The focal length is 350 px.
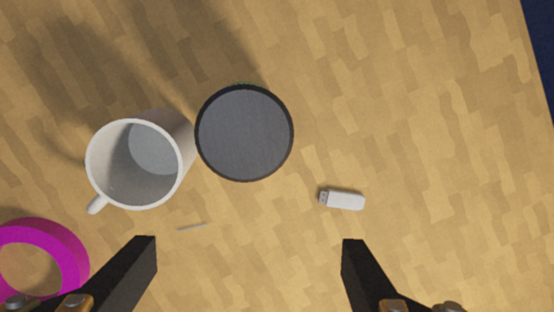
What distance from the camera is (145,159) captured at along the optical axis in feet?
1.185

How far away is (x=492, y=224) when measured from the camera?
41.6cm

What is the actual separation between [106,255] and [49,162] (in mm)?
114

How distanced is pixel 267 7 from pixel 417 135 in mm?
206

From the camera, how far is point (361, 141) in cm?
38.0

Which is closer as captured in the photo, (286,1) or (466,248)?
(286,1)

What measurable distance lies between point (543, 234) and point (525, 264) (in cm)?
4.3

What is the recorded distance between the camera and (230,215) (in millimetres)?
387

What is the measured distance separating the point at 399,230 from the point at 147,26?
345mm

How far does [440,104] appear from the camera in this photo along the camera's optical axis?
37.9 centimetres

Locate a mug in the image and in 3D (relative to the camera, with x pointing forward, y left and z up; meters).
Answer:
(139, 159), at (0.361, 0.140, -0.003)

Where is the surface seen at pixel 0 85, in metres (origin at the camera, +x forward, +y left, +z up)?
(0.338, 0.264, 0.067)

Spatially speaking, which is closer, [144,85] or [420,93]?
[144,85]

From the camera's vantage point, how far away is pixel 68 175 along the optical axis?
36.3 centimetres

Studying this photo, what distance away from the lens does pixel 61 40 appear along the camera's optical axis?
13.15 inches

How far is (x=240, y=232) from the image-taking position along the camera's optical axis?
0.392 meters

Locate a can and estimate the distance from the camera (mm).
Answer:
(244, 133), 257 mm

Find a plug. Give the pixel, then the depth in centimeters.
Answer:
(342,199), 38.4 centimeters

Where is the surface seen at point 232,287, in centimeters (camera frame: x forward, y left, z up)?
(40.6, 5.1, -15.0)

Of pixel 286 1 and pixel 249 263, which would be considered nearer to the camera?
pixel 286 1
